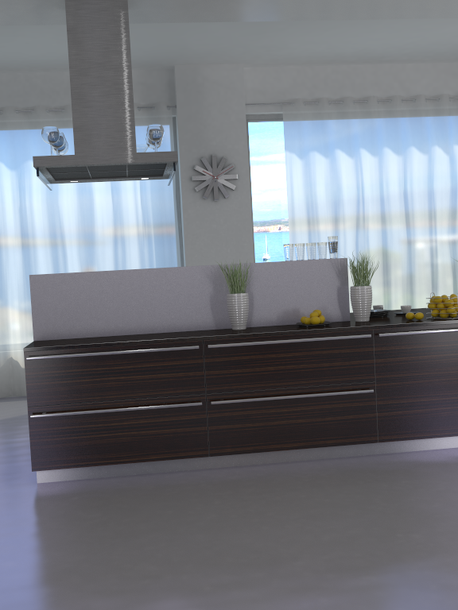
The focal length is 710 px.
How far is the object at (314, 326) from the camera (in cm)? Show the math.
Edge pixels: (298, 326), (330, 325)
Actual size ≈ 21.7 cm
Apparent size = √((330 − 298)² + (326 − 325)²) = 32 px
Distance = focal length × actual size / apparent size = 710 × 21.7 / 32 = 481.5 cm
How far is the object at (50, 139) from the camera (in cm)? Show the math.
Edge pixels: (54, 126), (50, 153)
Actual size ≈ 18.9 cm
Apparent size = √((54 − 50)² + (153 − 126)²) = 27 px
Distance = focal length × actual size / apparent size = 710 × 18.9 / 27 = 497.0 cm
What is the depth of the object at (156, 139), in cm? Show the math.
Edge pixels: (158, 124), (154, 151)
Actual size ≈ 19.3 cm
Apparent size = √((158 − 154)² + (151 − 124)²) = 27 px
Distance = focal length × actual size / apparent size = 710 × 19.3 / 27 = 507.5 cm
